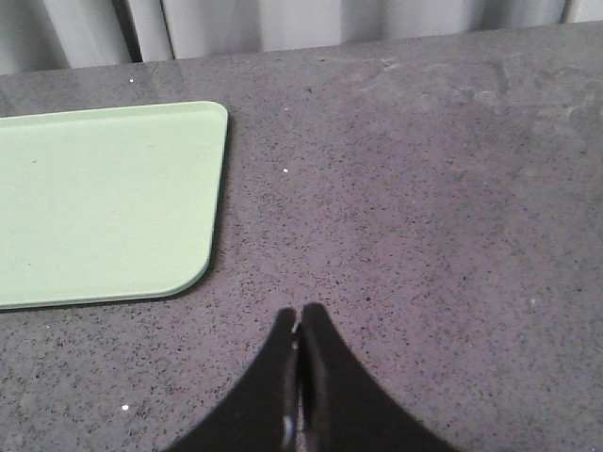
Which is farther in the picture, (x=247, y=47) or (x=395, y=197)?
(x=247, y=47)

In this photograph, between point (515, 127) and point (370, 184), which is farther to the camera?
point (515, 127)

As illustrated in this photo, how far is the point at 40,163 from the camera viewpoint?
0.483m

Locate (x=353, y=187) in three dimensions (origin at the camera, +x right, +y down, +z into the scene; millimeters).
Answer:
(51, -25, 426)

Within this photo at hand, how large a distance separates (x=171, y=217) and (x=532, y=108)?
38.3 cm

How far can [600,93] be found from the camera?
0.499 meters

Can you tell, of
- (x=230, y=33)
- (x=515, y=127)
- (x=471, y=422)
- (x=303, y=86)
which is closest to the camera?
(x=471, y=422)

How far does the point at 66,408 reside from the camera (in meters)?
0.300

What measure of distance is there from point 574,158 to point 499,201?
95 millimetres

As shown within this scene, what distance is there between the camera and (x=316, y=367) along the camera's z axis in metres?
0.084

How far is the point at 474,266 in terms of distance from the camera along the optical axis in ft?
1.156

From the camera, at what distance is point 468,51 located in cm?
58.8

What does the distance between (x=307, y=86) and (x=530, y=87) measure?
25.1 centimetres

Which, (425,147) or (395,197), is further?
(425,147)

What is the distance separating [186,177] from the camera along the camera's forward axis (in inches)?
17.74

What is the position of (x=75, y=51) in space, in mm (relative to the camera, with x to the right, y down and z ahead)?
(-305, -224, 641)

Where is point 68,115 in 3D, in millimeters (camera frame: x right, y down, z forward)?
(-263, -114, 534)

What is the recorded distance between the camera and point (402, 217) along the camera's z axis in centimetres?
39.5

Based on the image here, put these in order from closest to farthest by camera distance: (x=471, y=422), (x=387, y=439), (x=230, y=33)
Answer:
(x=387, y=439) < (x=471, y=422) < (x=230, y=33)

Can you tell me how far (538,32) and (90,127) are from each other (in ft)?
1.869

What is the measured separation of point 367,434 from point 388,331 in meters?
0.266

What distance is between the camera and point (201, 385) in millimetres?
303

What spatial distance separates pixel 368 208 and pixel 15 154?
0.378 m
